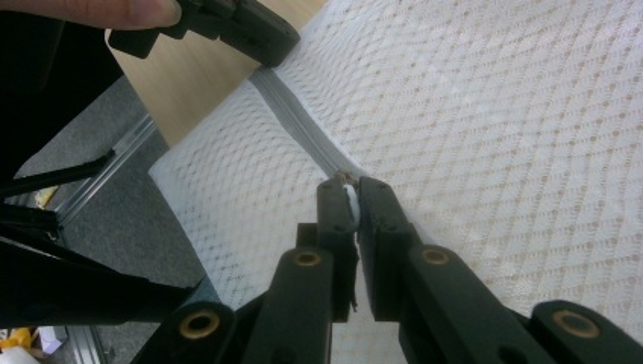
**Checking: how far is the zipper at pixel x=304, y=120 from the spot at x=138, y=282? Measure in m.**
0.28 m

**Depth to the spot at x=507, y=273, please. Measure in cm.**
13 cm

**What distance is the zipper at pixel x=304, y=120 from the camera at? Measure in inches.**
7 in

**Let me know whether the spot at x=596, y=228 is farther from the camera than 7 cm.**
yes

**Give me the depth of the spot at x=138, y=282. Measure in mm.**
347 mm

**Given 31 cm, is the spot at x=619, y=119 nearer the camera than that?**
yes

